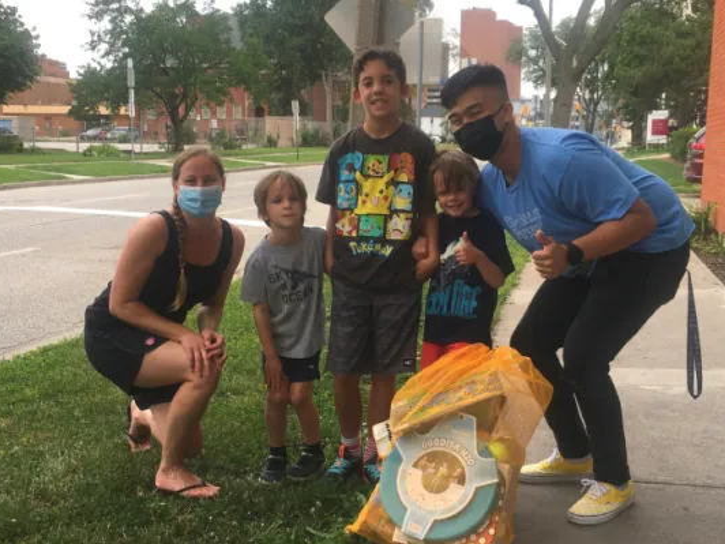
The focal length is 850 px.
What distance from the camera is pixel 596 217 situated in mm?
2821

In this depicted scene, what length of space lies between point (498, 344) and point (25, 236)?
8117mm

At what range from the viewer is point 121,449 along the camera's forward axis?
375 centimetres

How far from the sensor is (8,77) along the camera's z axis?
139 feet

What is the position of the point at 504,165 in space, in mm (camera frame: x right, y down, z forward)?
(501, -374, 2993)

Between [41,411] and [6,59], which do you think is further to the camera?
[6,59]

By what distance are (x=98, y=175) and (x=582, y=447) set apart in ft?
75.3

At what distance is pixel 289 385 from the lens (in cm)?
345

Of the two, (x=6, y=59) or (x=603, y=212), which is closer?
(x=603, y=212)

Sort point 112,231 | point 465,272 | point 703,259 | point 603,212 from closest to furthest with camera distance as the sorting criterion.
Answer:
point 603,212, point 465,272, point 703,259, point 112,231

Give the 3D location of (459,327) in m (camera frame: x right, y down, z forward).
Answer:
(0.39, 0.22, 3.35)

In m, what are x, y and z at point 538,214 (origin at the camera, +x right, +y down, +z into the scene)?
(0.61, -0.20, 2.95)

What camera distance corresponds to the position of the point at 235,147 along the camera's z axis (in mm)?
48854

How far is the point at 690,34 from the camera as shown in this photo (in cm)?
4002

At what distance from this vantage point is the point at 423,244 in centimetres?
330

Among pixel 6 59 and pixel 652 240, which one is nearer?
pixel 652 240

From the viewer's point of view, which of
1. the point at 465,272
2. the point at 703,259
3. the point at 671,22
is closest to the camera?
the point at 465,272

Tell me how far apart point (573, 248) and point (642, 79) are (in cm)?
4090

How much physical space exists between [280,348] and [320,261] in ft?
1.30

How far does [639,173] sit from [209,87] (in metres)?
45.6

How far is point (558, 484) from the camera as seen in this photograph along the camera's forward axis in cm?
346

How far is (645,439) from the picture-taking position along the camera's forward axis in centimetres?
393

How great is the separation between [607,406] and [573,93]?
738 inches
